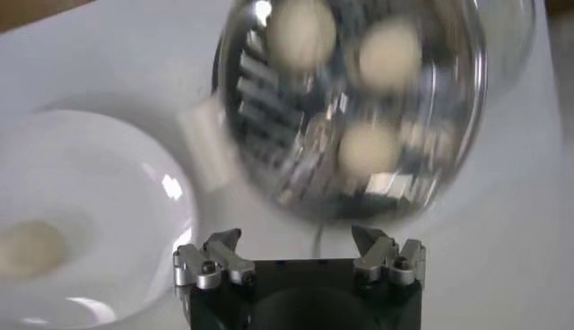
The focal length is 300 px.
The surface at column 163, row 121 and the surface at column 28, row 267 sit about 11 inches from each other.
The camera sees the surface at column 163, row 277 at a depth of 18 inches.
The distance separating the surface at column 104, row 279 and the surface at column 215, row 161 is roughly 9 inches.
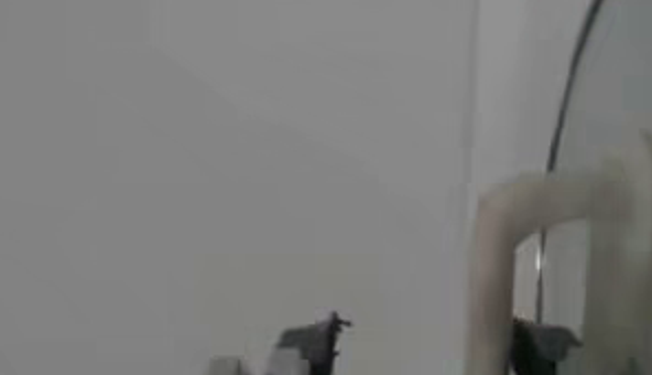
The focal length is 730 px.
The surface at column 357, row 210 and the surface at column 223, row 263 sit about 3 inches from each other.
The camera sees the surface at column 223, row 263 at a depth of 17 inches.
The distance separating the surface at column 82, row 354 and the surface at column 393, row 206 is roughly 8 inches.
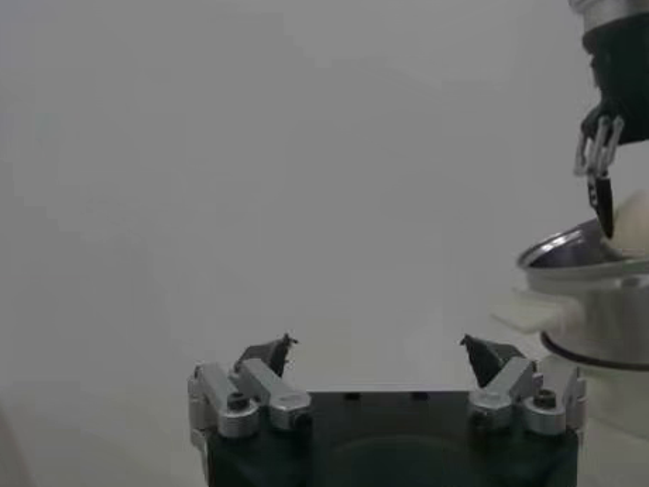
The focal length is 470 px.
The surface at column 171, row 75 and the surface at column 388, row 364 sit about 17 inches from each other.
The camera sees the surface at column 642, row 469 at a depth of 12 inches.
The distance separating the surface at column 349, row 297 and the surface at column 615, row 397 is roughly 13 inches.
